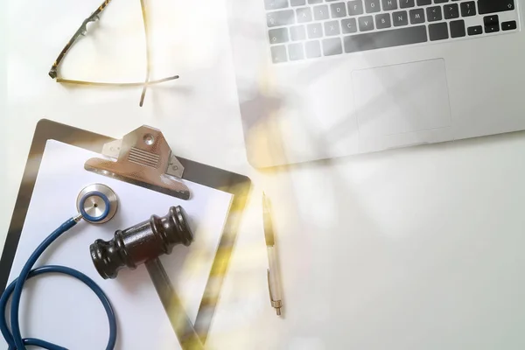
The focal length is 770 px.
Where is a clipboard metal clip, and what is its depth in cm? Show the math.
Location: (143, 162)
Edges: (102, 150), (182, 174)
Span in pixels = sqrt((182 - 102)^2 + (174 - 150)^2) = 84 px
Actual span ≈ 9.4 cm
Distance = focal length * actual span / span in pixels = 770 * 9.4 / 84 = 86.2 cm
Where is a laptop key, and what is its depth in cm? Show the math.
Location: (385, 38)
Edges: (344, 45), (426, 32)
Span in pixels = sqrt((426 - 344)^2 + (45 - 32)^2) = 83 px
Actual span ≈ 9.2 cm
Distance = focal length * actual span / span in pixels = 770 * 9.2 / 83 = 85.3 cm
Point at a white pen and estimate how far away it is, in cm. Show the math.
Location: (271, 259)
Edges: (263, 192), (277, 315)
Span in pixels = sqrt((277 - 263)^2 + (315 - 192)^2) = 124 px
Actual span ≈ 14.1 cm
Distance = focal length * actual span / span in pixels = 770 * 14.1 / 124 = 87.6 cm
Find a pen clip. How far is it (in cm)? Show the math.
Location: (269, 286)
Edges: (267, 269), (272, 305)
Span in pixels = sqrt((272 - 267)^2 + (305 - 269)^2) = 36 px
Actual span ≈ 4.2 cm
Distance = focal length * actual span / span in pixels = 770 * 4.2 / 36 = 89.8 cm
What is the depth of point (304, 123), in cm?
85.9
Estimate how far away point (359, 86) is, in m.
0.86
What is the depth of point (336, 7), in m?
0.85
